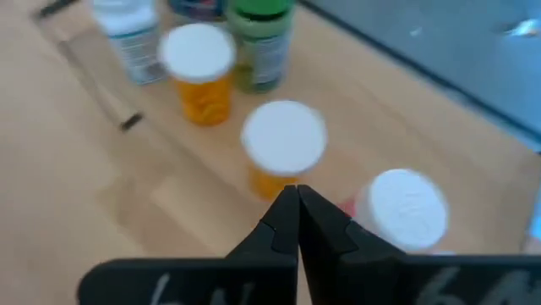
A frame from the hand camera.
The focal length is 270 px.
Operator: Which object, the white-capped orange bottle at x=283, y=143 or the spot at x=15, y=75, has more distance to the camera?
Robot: the spot at x=15, y=75
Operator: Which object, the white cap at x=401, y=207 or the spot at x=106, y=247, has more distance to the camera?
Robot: the spot at x=106, y=247
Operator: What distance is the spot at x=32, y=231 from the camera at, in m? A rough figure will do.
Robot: approx. 0.27 metres
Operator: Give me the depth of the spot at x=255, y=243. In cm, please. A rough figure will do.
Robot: approx. 6 centimetres
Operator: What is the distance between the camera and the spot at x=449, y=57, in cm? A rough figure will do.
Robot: approx. 134 centimetres
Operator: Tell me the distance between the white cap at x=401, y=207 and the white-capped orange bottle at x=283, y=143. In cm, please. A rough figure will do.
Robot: approx. 7 centimetres
